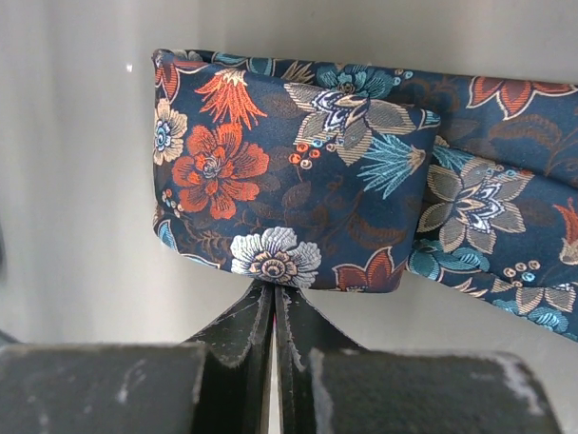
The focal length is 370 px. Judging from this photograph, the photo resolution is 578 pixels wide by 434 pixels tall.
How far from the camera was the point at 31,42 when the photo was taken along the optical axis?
237 millimetres

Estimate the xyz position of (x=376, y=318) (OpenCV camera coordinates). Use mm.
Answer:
(36, 42, 154)

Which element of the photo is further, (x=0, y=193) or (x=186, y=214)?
(x=0, y=193)

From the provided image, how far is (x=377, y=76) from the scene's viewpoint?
0.127 m

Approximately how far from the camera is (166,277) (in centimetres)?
21.3

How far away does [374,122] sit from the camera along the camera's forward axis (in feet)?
0.330

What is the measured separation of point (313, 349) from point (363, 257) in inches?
1.73

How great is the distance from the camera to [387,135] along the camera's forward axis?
0.332 feet

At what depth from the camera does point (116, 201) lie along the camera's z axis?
0.223m

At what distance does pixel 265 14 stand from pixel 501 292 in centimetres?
13.7

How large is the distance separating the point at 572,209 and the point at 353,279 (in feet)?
0.216

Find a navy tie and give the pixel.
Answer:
(294,173)

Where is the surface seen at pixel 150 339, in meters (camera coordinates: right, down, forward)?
(-0.087, 0.077, 0.231)

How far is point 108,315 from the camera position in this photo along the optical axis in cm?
24.9

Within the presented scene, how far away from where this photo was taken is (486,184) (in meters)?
0.115

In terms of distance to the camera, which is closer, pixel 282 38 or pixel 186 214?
pixel 186 214

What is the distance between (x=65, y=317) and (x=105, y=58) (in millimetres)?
193

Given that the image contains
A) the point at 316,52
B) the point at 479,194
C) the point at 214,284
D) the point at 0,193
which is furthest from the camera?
the point at 0,193
